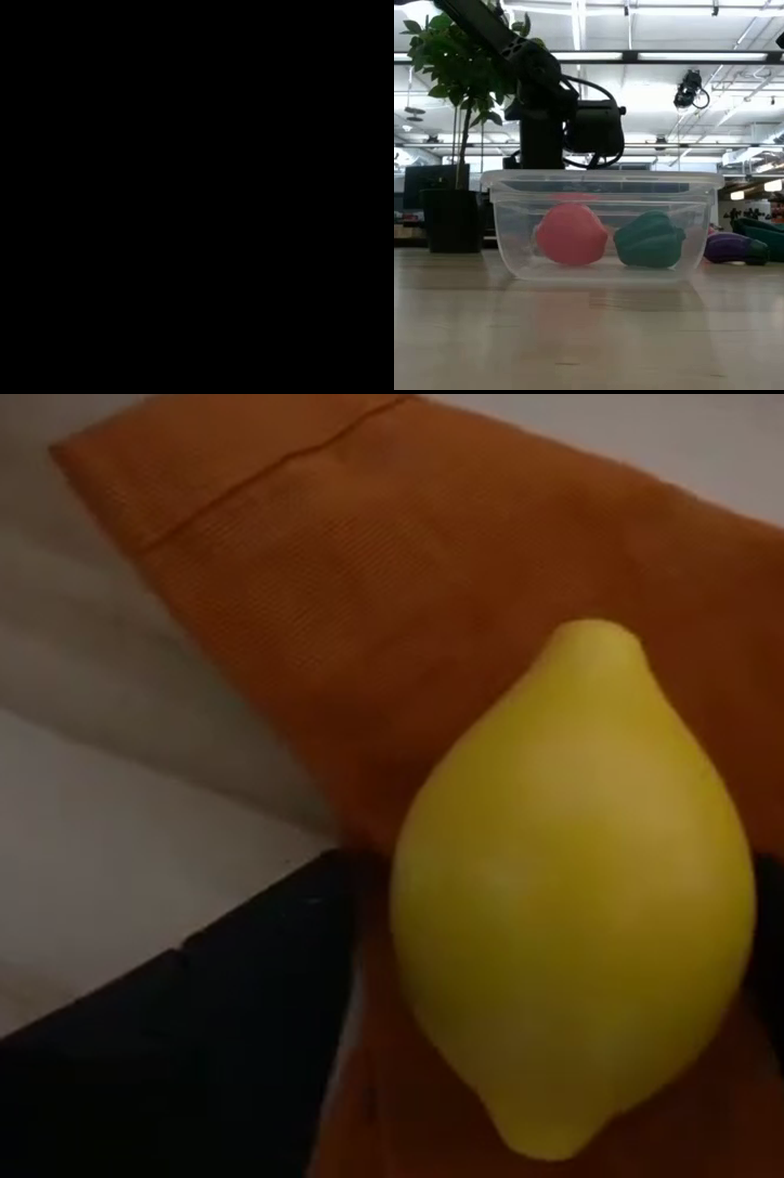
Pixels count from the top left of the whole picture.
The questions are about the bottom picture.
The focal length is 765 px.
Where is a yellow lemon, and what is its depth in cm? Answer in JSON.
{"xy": [571, 884], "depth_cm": 7.7}
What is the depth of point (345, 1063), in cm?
10.7
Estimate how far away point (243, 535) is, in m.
0.094
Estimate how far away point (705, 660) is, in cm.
10.6
